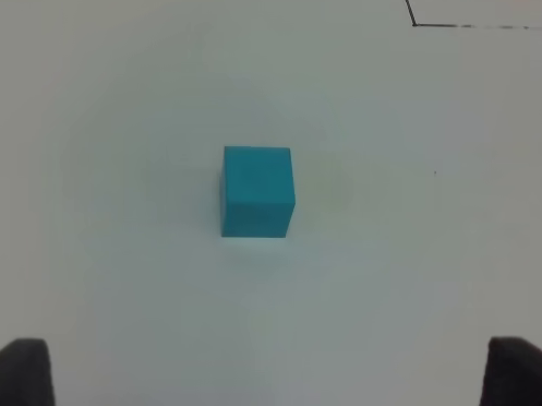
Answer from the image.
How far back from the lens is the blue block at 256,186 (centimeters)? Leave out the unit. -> 37.0
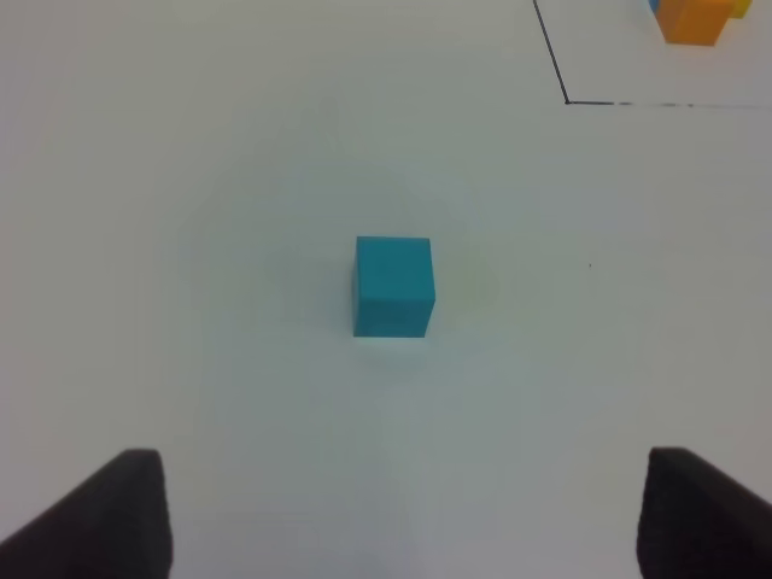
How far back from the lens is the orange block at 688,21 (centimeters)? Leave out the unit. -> 55.5
